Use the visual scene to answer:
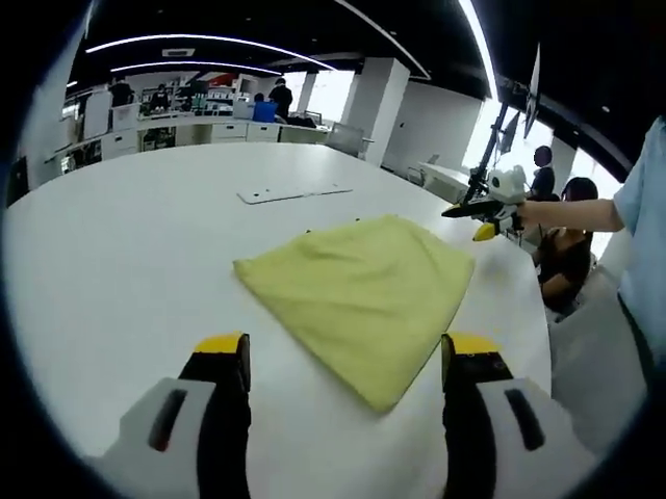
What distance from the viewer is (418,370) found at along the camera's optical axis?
16.7 cm

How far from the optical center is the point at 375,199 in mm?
547

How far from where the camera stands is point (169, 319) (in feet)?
0.46

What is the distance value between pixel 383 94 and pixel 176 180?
168.59 inches

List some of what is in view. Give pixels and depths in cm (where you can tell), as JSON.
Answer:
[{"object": "white table", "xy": [125, 250]}, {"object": "flat white strip", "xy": [292, 192], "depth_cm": 44.0}, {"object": "yellow garment", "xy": [364, 286], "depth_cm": 24.9}]

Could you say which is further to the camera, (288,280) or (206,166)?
(206,166)

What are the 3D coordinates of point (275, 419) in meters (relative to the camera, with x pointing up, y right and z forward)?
(-0.120, -0.046, 0.108)

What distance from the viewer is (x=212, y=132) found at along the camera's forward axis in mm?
1628

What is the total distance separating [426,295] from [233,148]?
79.4 cm

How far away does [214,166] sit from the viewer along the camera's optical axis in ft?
1.56

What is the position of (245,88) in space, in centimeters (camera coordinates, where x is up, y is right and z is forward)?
(346.4, -219.7, 363.2)

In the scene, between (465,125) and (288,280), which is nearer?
(288,280)

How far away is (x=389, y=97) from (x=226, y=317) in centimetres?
465.8

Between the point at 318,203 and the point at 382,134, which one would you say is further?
the point at 382,134

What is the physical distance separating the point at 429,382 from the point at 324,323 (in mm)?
113

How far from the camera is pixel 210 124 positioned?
5.174ft

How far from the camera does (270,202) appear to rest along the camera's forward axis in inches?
14.99

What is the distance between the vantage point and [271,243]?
0.28 m
